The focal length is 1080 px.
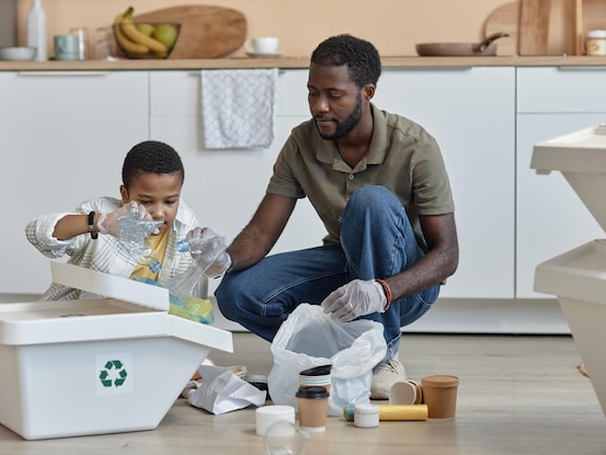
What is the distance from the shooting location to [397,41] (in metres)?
4.18

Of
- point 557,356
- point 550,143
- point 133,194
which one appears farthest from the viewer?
point 557,356

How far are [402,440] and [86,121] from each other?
205cm

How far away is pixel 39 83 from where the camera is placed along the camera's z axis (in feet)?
12.6

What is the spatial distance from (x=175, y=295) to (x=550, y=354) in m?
1.43

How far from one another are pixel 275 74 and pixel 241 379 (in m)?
1.44

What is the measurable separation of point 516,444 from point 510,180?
1658 millimetres

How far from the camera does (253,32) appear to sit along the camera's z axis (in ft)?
13.9

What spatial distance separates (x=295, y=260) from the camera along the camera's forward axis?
2.88 meters

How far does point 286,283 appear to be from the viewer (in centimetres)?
281

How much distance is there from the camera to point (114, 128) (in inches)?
150

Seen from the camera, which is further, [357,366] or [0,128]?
[0,128]

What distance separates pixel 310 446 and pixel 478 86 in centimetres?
187

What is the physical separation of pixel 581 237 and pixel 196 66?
1.45m

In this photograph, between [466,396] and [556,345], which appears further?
[556,345]

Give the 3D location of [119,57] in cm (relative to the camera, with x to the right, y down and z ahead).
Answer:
(-71, -65, 416)

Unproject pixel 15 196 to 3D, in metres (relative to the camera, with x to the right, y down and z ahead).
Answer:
(-1.03, -0.11, 3.86)

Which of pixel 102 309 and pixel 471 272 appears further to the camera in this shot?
pixel 471 272

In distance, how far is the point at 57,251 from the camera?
96.5 inches

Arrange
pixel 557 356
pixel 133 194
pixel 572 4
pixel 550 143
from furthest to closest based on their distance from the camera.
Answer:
pixel 572 4
pixel 557 356
pixel 133 194
pixel 550 143

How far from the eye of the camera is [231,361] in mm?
3168

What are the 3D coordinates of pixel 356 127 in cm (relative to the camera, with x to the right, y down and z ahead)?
(14, -25, 275)

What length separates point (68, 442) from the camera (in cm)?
217
